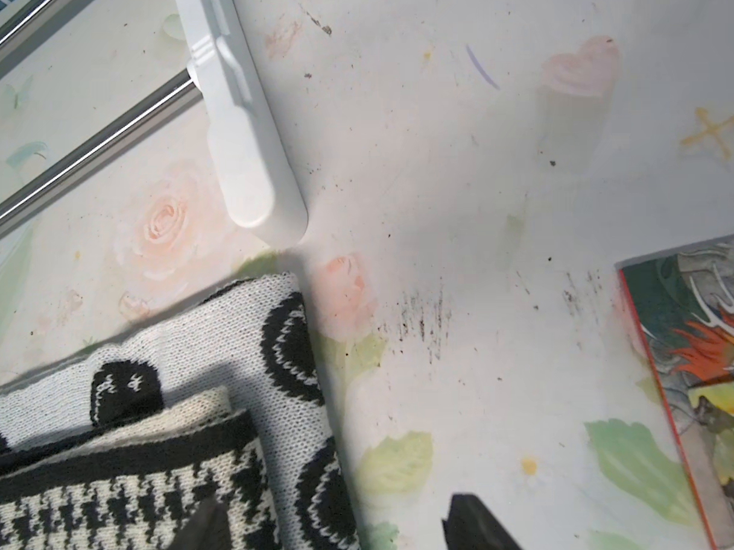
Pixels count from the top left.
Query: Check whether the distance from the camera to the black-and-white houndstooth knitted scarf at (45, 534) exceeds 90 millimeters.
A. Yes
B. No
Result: A
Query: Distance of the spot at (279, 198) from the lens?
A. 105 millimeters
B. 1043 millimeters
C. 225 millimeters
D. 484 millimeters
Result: C
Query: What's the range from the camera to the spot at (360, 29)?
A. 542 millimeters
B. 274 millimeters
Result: B
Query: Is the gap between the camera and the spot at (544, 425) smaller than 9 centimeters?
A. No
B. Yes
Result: A
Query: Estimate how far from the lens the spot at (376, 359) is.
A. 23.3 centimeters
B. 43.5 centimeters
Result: A
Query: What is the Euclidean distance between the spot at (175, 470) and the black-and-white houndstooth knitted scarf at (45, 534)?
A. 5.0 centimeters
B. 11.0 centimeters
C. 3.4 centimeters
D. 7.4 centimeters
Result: B
